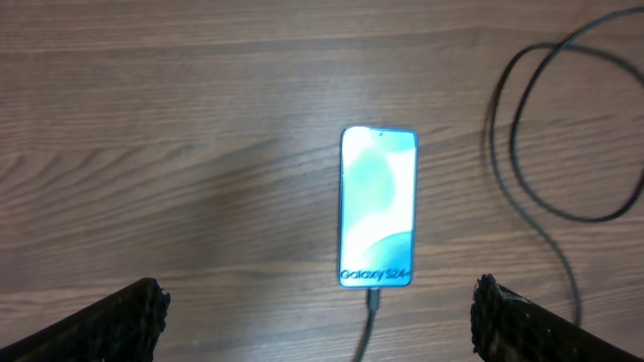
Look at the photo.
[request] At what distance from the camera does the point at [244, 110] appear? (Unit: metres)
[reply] 0.31 m
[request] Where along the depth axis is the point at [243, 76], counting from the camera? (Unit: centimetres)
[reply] 31 cm
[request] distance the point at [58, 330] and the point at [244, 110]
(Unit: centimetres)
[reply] 27 cm
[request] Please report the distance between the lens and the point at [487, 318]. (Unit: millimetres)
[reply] 91 mm
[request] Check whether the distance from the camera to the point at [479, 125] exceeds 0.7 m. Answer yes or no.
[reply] no
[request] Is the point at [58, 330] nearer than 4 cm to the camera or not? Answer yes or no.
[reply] no
